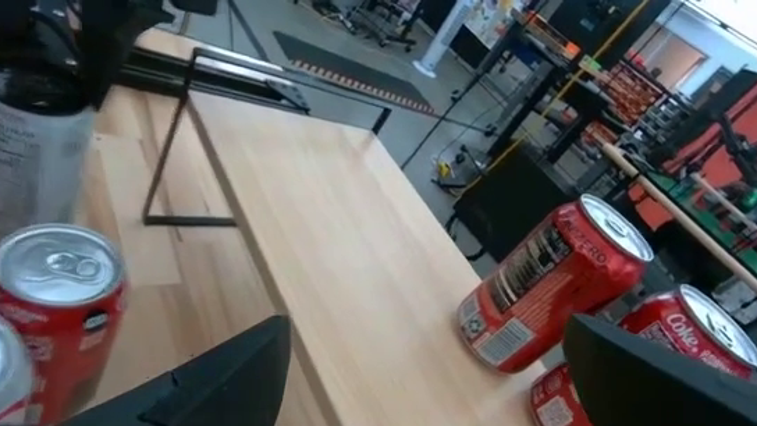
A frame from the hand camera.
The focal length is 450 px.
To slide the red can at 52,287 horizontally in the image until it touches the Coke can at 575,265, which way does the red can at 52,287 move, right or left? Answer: right
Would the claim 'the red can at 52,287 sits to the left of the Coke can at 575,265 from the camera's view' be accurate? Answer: yes
